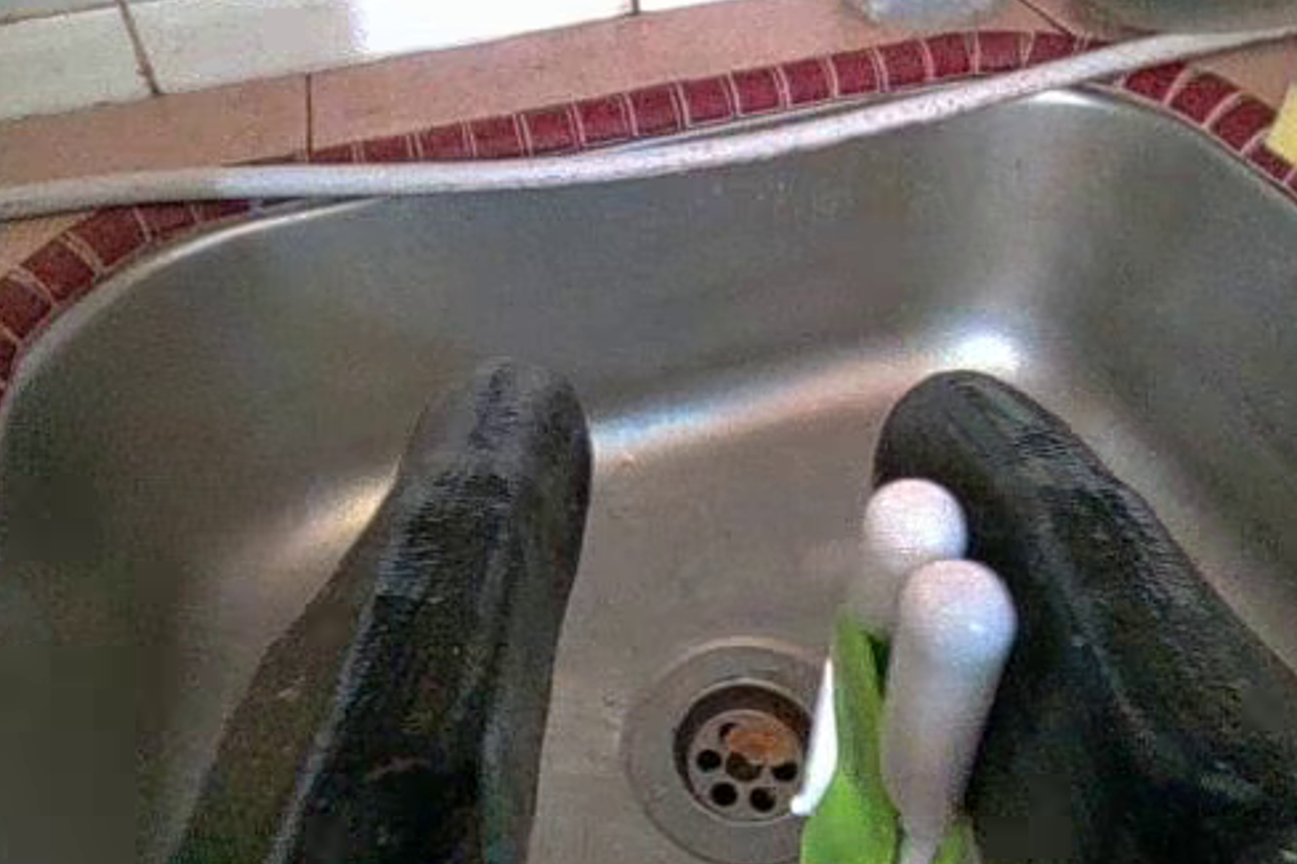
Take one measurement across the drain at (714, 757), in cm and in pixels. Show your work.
Actual size ≈ 7.5 cm
Edges: (703, 857), (729, 640)
Apparent size = √((729 - 703)² + (857 - 640)²) = 219 px
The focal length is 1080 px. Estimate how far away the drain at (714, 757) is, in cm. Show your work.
Distance = focal length · actual size / apparent size = 1080 · 7.5 / 219 = 37.0 cm
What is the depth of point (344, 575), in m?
0.069
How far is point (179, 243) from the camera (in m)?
0.337
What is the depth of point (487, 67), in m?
0.398
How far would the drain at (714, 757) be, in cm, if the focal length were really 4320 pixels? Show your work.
Distance = focal length · actual size / apparent size = 4320 · 7.5 / 219 = 147.9 cm
